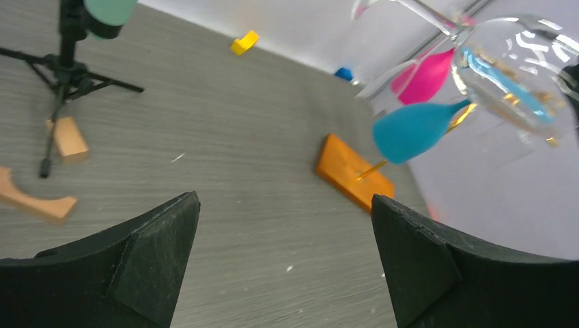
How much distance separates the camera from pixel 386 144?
1.508 feet

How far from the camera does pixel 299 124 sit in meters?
0.66

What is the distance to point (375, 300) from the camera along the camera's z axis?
53.6 cm

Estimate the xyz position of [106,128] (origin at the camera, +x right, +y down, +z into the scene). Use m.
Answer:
(-0.250, -0.049, 0.401)

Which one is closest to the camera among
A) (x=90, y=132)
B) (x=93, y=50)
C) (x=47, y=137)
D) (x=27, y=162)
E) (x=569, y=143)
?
(x=27, y=162)

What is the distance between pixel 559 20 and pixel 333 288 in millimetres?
761

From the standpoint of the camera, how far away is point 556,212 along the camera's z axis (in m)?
0.63

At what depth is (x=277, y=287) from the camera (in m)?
0.43

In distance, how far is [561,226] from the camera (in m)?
0.62

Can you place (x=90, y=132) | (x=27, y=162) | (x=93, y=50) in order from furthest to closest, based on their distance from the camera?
(x=93, y=50) > (x=90, y=132) > (x=27, y=162)

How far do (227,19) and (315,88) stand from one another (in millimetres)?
268

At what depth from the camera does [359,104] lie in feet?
2.87

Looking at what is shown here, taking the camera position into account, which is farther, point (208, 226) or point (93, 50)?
point (93, 50)

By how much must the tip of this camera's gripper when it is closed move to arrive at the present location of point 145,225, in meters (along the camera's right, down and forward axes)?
(-0.046, 0.002, -0.050)

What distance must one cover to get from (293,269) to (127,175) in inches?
10.96

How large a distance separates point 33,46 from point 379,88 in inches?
35.11

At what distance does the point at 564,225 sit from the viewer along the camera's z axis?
2.039ft

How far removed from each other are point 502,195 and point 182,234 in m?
0.81

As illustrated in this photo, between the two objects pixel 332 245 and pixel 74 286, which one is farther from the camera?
pixel 332 245

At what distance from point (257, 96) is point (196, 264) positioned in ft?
1.20

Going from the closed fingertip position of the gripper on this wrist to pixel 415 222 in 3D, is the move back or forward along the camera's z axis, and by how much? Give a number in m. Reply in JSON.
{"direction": "back", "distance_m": 0.045}

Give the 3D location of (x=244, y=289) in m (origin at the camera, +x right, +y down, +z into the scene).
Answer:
(-0.062, 0.172, 0.405)

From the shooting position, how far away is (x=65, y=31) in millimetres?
279

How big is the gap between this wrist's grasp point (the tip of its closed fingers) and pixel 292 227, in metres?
0.37

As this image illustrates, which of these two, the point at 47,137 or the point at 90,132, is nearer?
the point at 47,137

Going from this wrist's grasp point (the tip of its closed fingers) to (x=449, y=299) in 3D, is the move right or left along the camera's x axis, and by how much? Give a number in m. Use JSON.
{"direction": "right", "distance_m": 0.047}

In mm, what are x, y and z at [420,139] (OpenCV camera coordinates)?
(193, -37, 431)
